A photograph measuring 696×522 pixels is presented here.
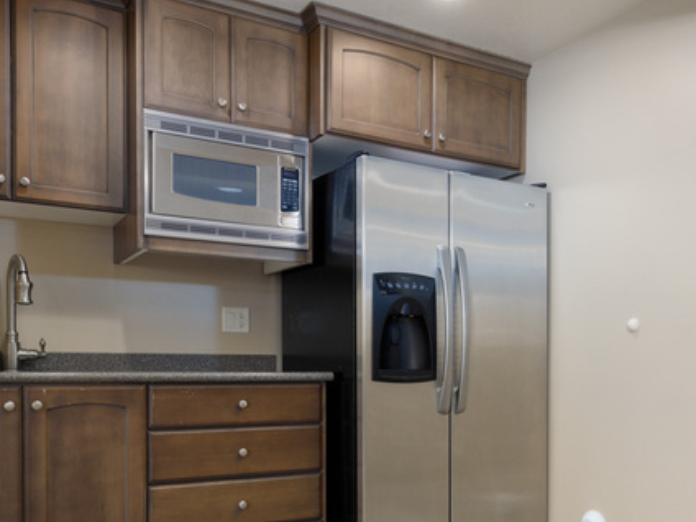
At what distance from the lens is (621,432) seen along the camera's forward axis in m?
3.03

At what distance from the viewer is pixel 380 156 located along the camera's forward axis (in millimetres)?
3531

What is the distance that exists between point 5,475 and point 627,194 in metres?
2.36

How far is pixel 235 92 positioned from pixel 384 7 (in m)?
0.65

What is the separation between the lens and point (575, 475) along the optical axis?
323cm

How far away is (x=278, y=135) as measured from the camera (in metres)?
3.35

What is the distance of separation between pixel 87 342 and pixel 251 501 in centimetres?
97

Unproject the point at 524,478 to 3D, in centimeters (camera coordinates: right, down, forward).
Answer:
(74, 92, 330)

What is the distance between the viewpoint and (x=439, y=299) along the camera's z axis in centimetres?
320

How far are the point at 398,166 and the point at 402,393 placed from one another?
87 centimetres

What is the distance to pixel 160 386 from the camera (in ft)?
9.59

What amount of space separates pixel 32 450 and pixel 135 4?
158 cm

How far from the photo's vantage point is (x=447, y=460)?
3148 mm

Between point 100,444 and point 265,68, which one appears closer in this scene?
point 100,444

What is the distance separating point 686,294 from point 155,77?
2.04 m

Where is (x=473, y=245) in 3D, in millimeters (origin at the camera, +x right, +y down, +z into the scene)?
(515, -61, 3295)

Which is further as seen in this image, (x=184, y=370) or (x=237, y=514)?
(x=184, y=370)

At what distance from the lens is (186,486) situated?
290cm

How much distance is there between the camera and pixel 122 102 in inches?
129

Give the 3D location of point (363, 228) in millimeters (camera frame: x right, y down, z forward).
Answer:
(74, -110, 3112)
